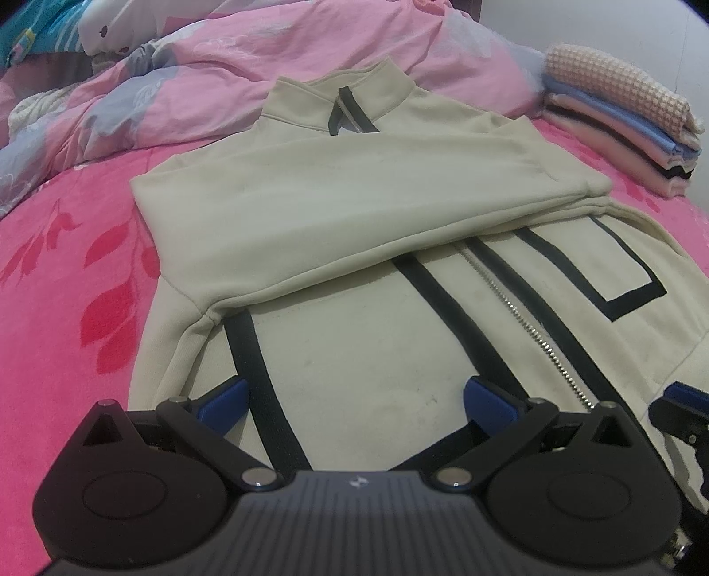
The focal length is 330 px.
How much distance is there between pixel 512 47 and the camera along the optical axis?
1.430 ft

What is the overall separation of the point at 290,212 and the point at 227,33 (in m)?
0.421

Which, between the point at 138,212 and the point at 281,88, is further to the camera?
the point at 281,88

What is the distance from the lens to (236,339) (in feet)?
0.550

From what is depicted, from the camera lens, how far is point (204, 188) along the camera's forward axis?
24.9cm

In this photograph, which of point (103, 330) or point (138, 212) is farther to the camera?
point (138, 212)

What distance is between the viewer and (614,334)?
0.525 feet

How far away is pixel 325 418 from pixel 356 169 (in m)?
0.216

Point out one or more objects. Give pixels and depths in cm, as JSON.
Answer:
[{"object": "crumpled pink quilt", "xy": [199, 66], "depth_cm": 36.9}, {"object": "cream zip-up jacket", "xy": [363, 221], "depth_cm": 19.6}]

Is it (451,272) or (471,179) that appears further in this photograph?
(471,179)

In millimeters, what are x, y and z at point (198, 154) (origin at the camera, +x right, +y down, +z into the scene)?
(-169, -158, 298)

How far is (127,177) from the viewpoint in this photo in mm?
307

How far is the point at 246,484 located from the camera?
0.059m

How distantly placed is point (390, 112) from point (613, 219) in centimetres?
29.2

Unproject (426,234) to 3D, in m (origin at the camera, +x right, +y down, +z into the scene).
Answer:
(0.043, -0.042, 0.199)

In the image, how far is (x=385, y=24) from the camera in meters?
0.368

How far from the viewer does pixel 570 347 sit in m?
0.154

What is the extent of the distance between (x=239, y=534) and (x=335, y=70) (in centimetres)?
48.1
